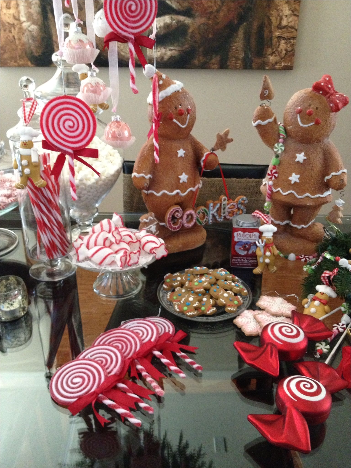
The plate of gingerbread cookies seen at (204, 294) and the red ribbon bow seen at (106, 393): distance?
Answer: 320 mm
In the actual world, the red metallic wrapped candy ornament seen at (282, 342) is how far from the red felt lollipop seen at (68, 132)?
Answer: 550 mm
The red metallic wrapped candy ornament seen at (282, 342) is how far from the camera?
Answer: 1062 mm
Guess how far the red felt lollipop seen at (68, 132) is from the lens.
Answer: 1124 mm
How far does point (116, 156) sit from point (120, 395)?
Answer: 647 mm
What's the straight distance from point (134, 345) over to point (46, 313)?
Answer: 218 mm
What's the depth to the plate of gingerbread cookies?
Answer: 1229 mm
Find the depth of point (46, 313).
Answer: 1195 mm
